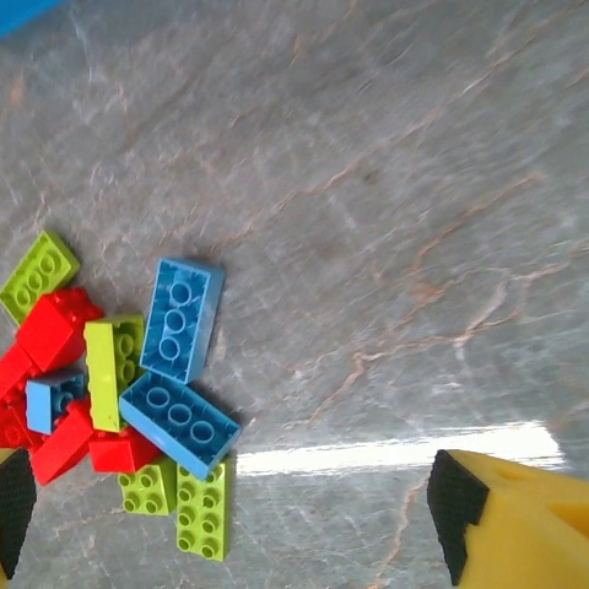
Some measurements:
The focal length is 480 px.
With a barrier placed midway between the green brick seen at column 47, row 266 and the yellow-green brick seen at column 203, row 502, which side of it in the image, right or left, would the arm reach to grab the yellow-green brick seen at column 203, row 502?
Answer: right
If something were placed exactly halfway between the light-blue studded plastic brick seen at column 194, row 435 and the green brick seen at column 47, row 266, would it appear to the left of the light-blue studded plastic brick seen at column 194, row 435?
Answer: yes
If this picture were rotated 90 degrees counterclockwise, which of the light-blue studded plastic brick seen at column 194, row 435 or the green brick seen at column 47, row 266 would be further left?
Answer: the green brick
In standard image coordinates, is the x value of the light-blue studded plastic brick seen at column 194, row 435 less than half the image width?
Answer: yes
